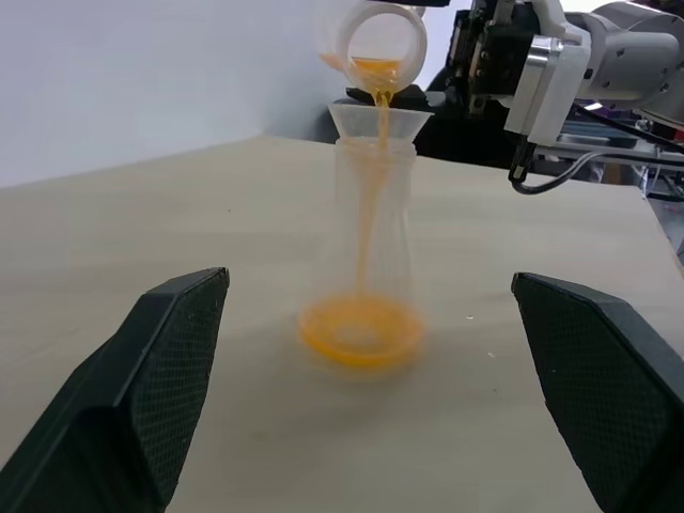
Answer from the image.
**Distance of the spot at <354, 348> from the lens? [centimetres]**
The depth is 26.4 cm.

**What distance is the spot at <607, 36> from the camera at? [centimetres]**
Around 23.3 cm.

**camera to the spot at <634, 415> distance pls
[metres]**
Roughly 0.062 m.

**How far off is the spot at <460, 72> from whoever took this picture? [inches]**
I'd estimate 9.6 in.

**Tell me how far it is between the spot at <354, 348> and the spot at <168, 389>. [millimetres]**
The distance is about 203 mm.

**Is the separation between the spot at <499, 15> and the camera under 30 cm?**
yes

